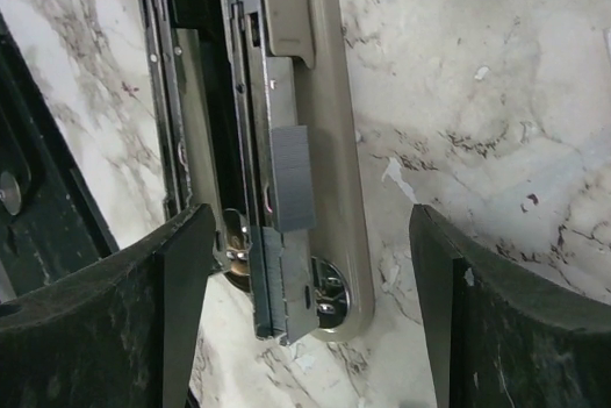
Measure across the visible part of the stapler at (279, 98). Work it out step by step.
Actual size ≈ 7.5 cm
Edges: (155, 114), (349, 90)
Size in pixels = √((349 - 155)² + (114 - 90)²) = 195 px
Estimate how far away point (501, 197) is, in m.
0.151
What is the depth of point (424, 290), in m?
0.127
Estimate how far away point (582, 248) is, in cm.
13.9
